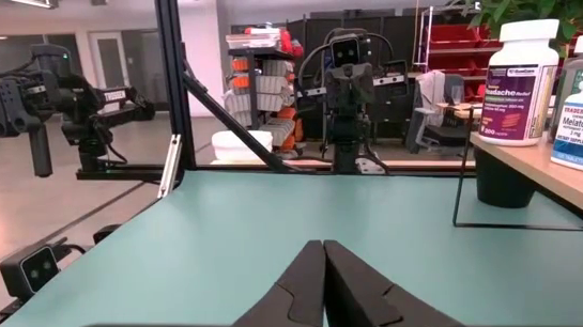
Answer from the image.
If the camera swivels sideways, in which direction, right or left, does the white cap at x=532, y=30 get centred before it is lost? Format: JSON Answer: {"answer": "right"}
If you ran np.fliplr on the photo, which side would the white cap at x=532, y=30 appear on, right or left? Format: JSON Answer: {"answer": "left"}
